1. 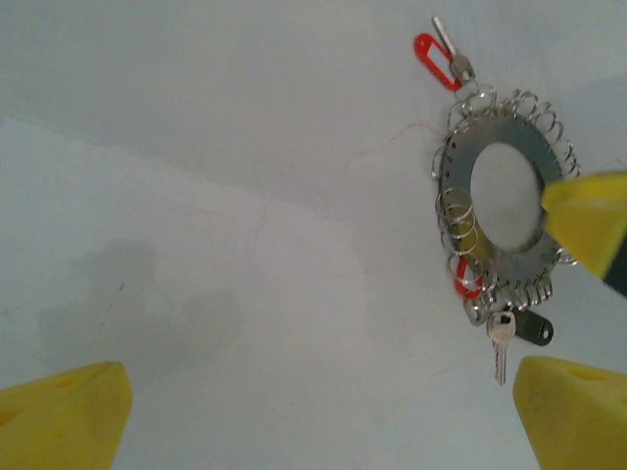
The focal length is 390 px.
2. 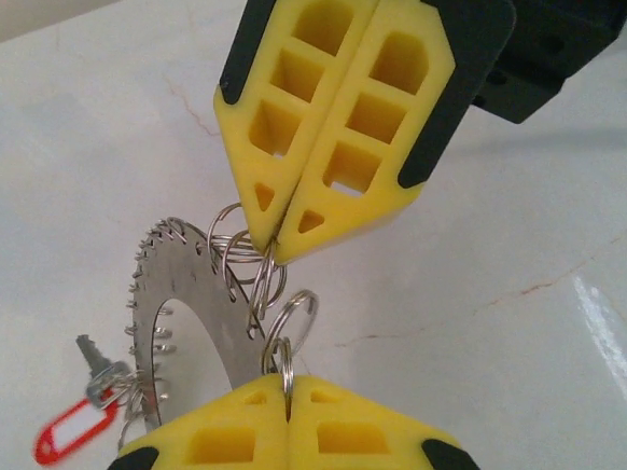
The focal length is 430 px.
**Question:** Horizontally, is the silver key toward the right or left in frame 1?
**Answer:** right

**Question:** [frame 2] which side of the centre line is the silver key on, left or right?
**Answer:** left

